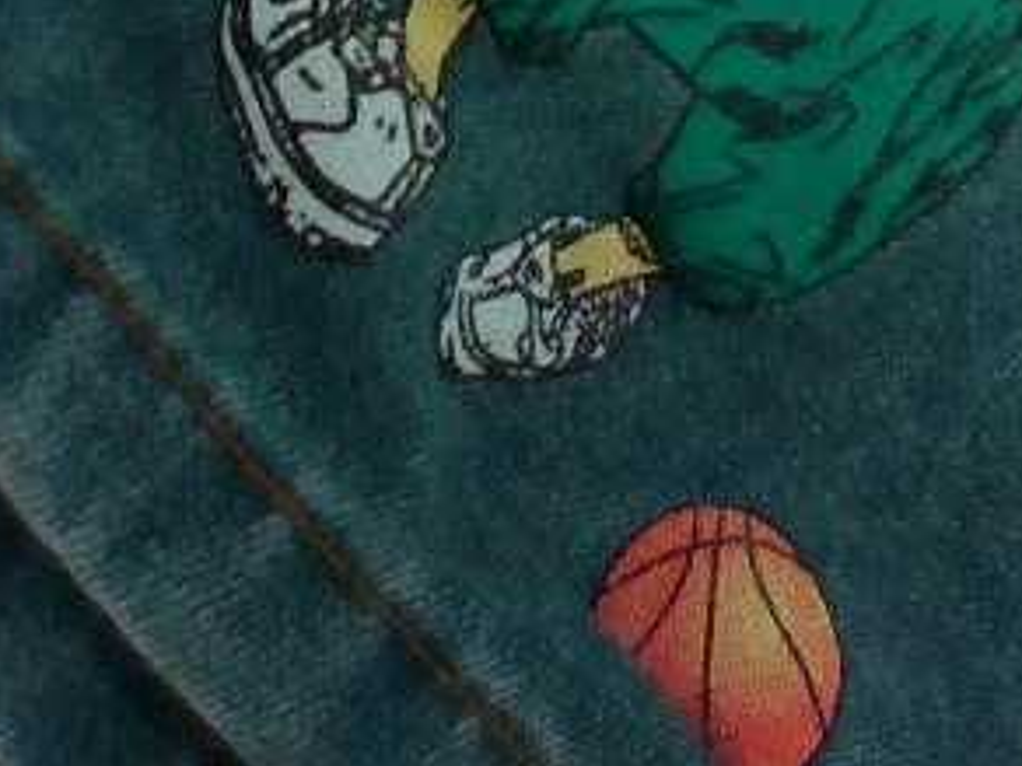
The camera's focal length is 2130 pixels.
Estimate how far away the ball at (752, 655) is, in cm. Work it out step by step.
Physical span ≈ 2.7 cm
Endpoints: (650, 530), (825, 744)
Span in pixels = √((825 − 650)² + (744 − 530)²) = 276 px
Depth = focal length × physical span / span in pixels = 2130 × 2.7 / 276 = 20.8 cm
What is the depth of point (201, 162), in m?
0.18
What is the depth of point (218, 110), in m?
0.18
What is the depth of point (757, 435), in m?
0.21
